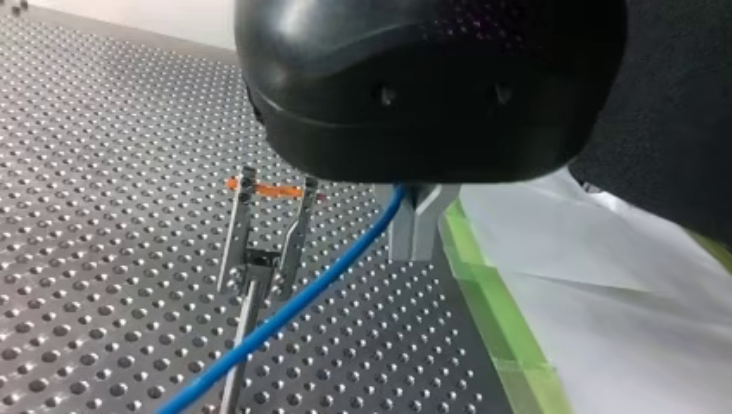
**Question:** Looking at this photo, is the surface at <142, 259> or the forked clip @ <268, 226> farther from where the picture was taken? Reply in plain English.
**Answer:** Probably the forked clip @ <268, 226>.

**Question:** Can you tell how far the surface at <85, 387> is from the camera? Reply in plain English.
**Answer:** Approximately 29.4cm.

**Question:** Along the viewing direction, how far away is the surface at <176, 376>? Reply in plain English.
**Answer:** The surface at <176, 376> sits about 31.6cm away.

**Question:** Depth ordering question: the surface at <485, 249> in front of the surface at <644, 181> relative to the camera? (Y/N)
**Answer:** Y.

